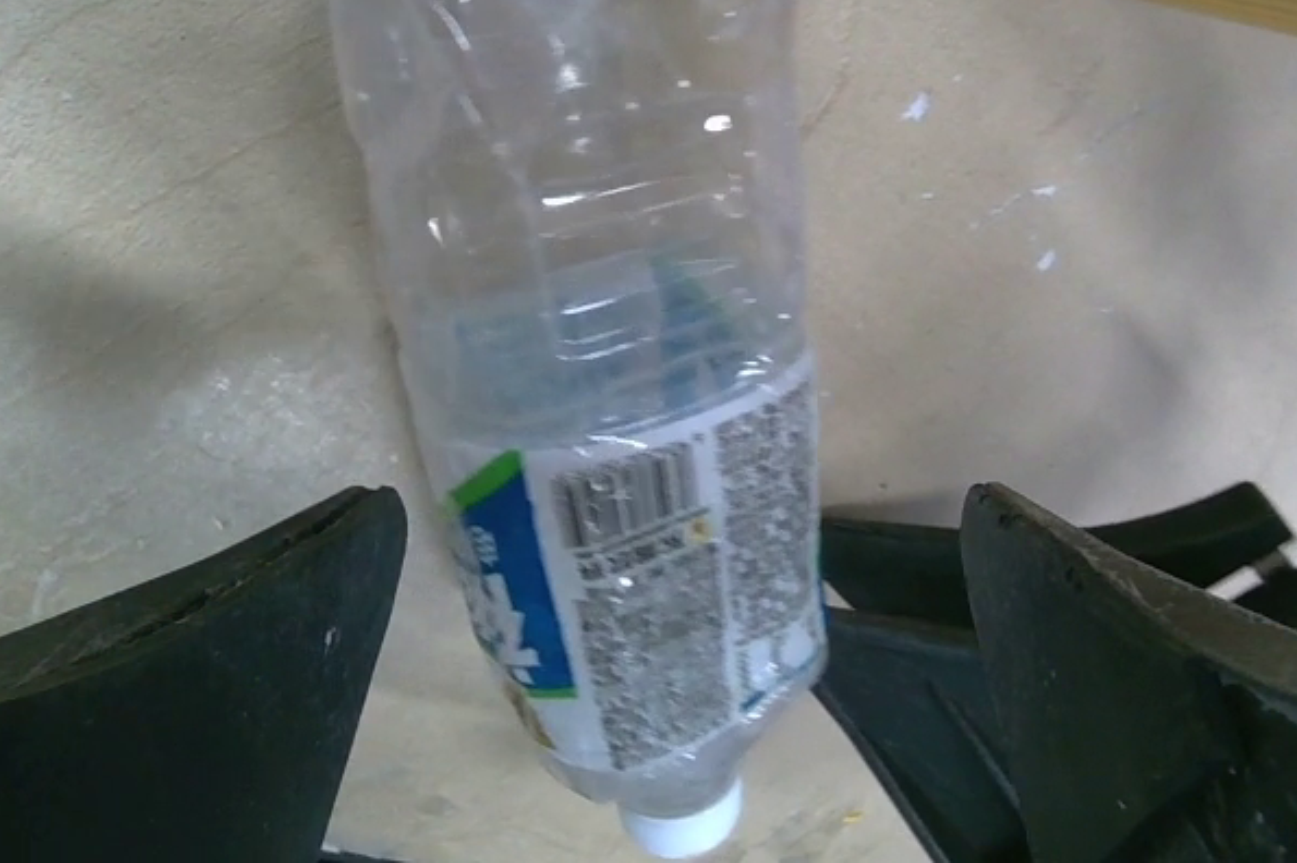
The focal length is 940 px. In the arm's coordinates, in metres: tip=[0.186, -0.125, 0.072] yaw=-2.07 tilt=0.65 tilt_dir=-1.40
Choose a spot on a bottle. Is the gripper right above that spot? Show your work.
Bottle: pixel (657, 460)
Spot straight below the gripper: (679, 501)
Error right in the picture ≈ -0.003 m
Error up in the picture ≈ 0.008 m
Picture right, in the arm's axes = (cos(yaw), sin(yaw)) = (cos(-2.07), sin(-2.07)) = (-0.479, -0.878)
Picture up, in the arm's axes = (-sin(yaw), cos(yaw)) = (0.878, -0.479)
Move = error right × picture right + error up × picture up = -0.003 × (-0.479, -0.878) + 0.008 × (0.878, -0.479) = (0.008, -0.001) m
New position = tip + move = (0.186, -0.125) + (0.008, -0.001) = (0.194, -0.126) m
Distance to move = √(0.008² + (-0.001)²) = 0.008 m
Lined up (within 0.02 m)? 0.008 < 0.02, so yes
